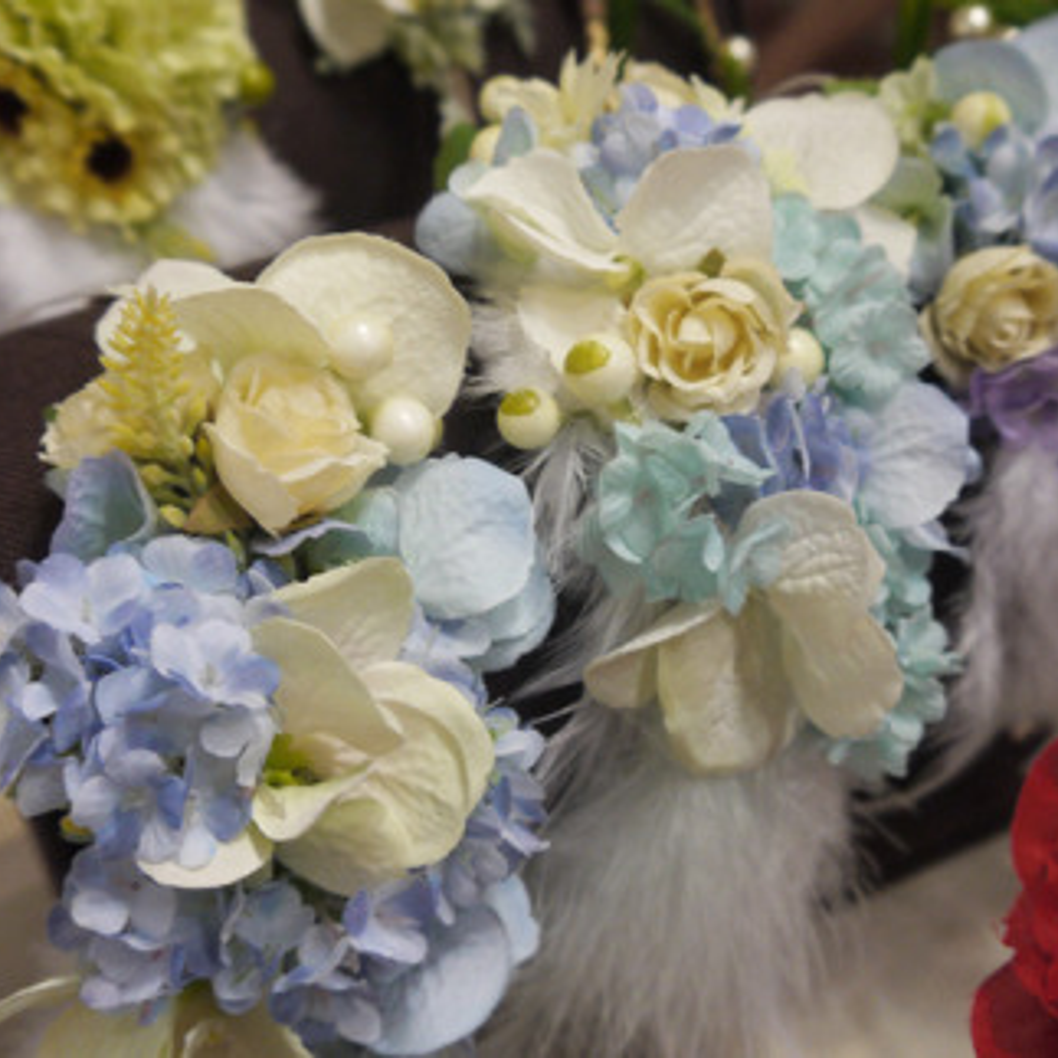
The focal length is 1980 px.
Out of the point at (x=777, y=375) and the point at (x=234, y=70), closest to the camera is the point at (x=777, y=375).
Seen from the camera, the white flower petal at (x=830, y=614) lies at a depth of 0.411 m.
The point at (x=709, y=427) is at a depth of 0.405 m.
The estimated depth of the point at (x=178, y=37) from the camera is 0.560 m.
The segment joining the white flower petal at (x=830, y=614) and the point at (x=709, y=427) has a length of 0.047 m.
